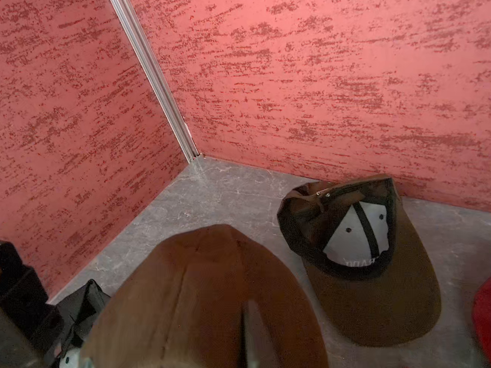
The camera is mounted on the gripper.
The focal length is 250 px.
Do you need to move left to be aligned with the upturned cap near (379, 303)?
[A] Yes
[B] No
[B] No
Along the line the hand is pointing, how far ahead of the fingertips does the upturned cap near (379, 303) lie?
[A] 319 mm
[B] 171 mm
[B] 171 mm
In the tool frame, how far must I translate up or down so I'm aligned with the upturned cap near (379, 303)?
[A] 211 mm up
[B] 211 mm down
[B] 211 mm down
